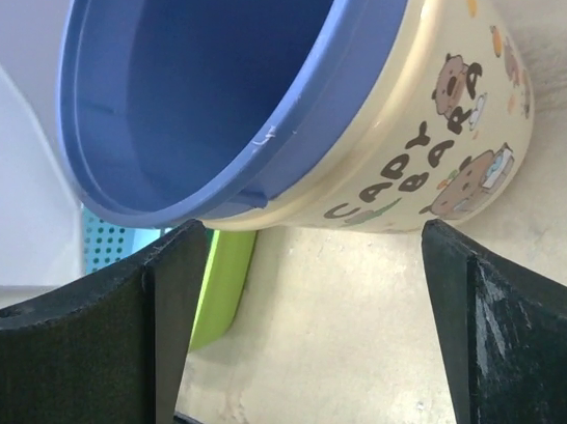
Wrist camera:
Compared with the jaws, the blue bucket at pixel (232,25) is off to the left.
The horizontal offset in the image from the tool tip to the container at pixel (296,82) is 0.2 inches left.
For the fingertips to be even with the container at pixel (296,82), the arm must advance 1.6 inches.
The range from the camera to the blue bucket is 14.1 inches.
